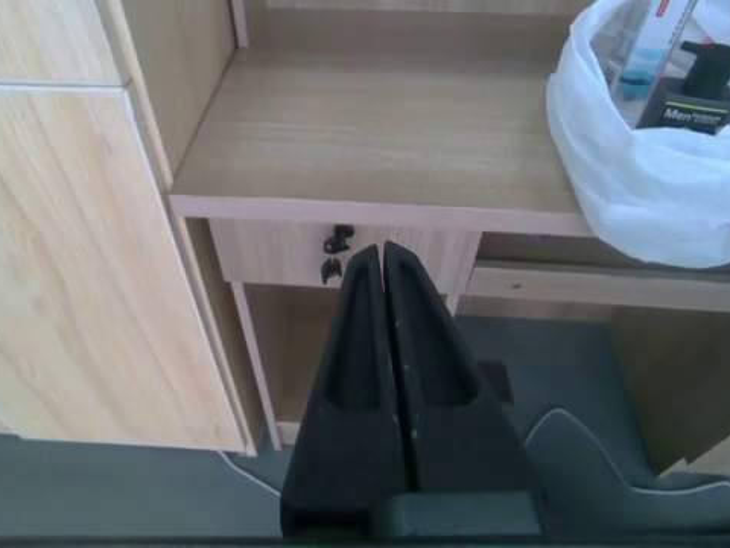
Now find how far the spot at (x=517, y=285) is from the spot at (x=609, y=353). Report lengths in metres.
approx 0.722 m
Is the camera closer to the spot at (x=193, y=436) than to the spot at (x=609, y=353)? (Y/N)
Y
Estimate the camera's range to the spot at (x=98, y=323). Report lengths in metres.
Depth: 0.638 m.
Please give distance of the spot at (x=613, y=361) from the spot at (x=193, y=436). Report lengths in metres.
It's about 0.915 m.
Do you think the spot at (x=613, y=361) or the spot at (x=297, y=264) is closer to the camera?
I'd say the spot at (x=297, y=264).
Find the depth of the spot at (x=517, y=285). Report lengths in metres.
0.596 m, roughly.
